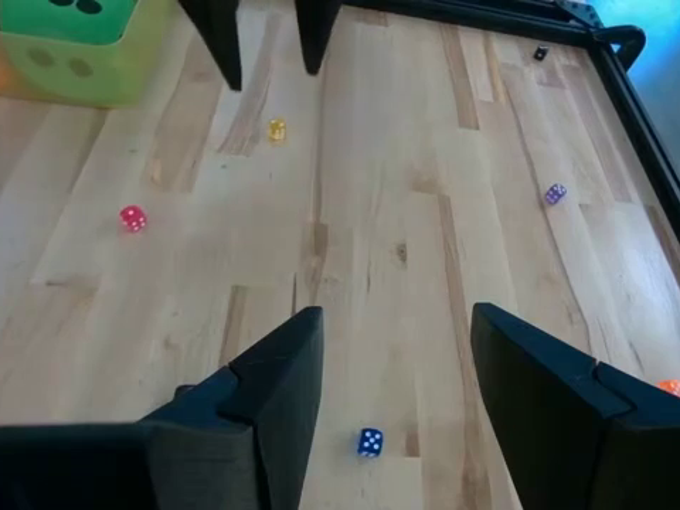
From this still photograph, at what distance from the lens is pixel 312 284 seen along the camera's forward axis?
0.344 meters

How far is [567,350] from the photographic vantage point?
78 millimetres

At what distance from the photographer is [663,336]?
36.1 centimetres

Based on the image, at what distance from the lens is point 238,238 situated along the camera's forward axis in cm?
35.6

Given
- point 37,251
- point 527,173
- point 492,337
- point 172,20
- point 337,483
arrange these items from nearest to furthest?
point 492,337 → point 337,483 → point 37,251 → point 527,173 → point 172,20

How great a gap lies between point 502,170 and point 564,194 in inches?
2.44

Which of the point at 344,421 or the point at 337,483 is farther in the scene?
the point at 344,421

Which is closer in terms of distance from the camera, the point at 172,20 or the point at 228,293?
the point at 228,293

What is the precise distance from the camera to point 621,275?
0.390m

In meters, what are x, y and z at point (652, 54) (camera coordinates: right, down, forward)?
(1.677, -1.076, 2.362)

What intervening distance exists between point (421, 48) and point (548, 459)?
0.548 meters

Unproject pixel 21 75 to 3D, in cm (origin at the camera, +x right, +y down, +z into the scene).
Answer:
(-24.7, -14.0, 36.7)

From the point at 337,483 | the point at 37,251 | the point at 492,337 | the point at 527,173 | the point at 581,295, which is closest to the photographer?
the point at 492,337

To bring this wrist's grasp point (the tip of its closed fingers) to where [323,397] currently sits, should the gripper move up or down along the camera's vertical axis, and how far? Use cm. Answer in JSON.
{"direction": "down", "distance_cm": 7.4}

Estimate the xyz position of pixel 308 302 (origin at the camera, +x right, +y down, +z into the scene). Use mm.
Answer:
(-22, 34, 334)

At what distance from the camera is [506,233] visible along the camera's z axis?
0.399 m

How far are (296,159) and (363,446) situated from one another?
0.247 m

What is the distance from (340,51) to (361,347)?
34.8 cm

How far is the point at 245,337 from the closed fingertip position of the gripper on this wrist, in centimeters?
22.3

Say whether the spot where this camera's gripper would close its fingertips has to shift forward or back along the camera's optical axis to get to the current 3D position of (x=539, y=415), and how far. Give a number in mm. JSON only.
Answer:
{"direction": "back", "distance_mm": 35}

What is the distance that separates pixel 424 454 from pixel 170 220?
0.808ft

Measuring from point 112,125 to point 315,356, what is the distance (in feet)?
1.263

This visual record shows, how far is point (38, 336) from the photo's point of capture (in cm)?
29.5

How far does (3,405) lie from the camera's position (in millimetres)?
271

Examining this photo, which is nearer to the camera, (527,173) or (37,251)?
(37,251)

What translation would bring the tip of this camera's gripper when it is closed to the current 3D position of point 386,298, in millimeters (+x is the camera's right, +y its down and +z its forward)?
(19, 14, 237)

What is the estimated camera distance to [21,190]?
0.353 metres
